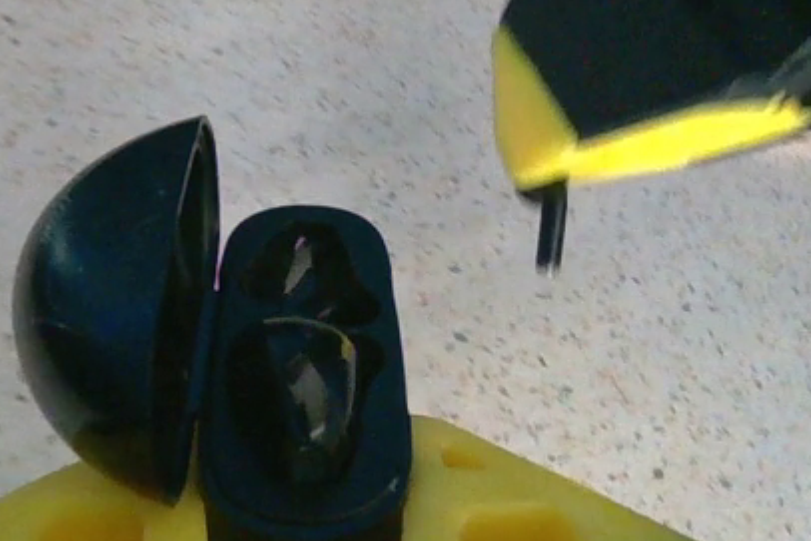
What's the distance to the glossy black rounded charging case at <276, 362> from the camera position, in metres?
0.068
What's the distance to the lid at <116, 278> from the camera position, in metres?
0.067
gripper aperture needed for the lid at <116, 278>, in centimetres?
1.8
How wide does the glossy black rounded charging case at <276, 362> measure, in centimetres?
4.3
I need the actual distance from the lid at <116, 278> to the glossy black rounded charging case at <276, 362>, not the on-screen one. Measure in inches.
0.6
